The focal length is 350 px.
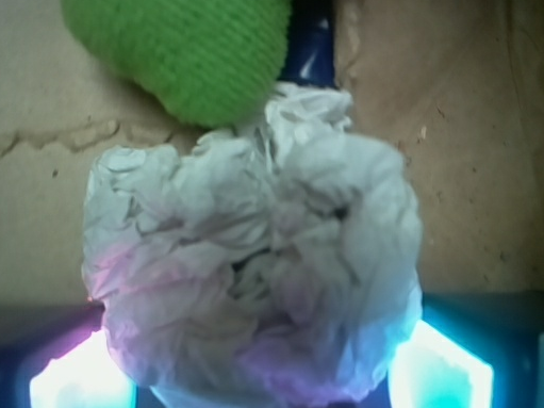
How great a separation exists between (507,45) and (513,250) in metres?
0.05

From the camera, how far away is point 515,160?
0.09 m

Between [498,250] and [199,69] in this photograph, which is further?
[498,250]

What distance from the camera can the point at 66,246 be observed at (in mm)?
61

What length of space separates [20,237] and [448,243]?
0.09 meters

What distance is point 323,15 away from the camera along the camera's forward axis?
0.241 feet

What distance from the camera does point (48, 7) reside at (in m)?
0.07

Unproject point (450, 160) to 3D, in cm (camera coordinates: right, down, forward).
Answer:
(4.3, -1.0, 8.5)

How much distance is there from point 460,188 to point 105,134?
0.265 feet

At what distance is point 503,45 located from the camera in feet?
0.28

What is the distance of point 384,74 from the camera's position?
0.264ft

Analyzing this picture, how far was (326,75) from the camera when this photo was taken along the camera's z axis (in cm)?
7.4

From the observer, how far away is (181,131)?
0.236 ft

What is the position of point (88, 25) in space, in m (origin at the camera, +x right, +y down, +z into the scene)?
(-0.028, -0.027, 0.050)

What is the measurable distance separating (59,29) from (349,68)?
0.06m

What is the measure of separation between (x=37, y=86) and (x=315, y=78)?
0.06m

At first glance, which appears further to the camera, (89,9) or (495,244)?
(495,244)

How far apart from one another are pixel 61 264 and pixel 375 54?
7.9 cm

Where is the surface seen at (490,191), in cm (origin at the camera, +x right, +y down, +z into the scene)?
(5.4, -0.3, 8.7)

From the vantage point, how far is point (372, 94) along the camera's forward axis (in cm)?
8.0

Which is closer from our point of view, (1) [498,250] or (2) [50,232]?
(2) [50,232]
